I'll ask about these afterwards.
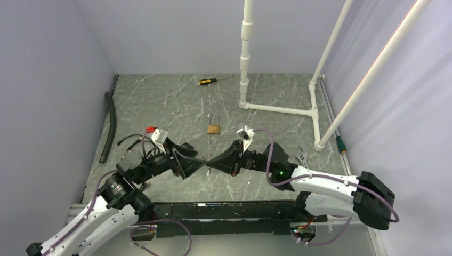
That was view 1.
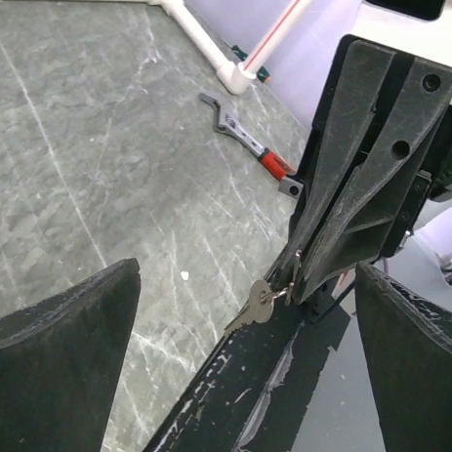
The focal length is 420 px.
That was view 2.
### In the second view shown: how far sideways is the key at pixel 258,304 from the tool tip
0.4 cm to the right

